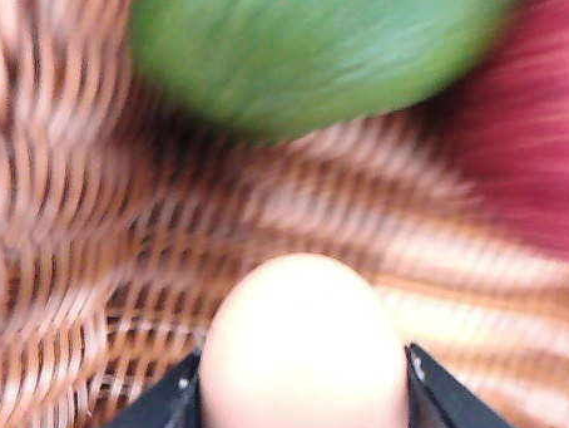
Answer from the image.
Tell me how far into the scene the spot at pixel (x=484, y=380) sits, measured from the camera. [millimeters] Number only.
=> 183
What depth would a depth sensor at the camera report for the green fruit @ (x=318, y=23)? [millimeters] Number only.
=> 103
So is the egg @ (x=305, y=387) further from the camera than 53 millimetres, would you say? Write 1 for yes and 0 for no.
=> 1
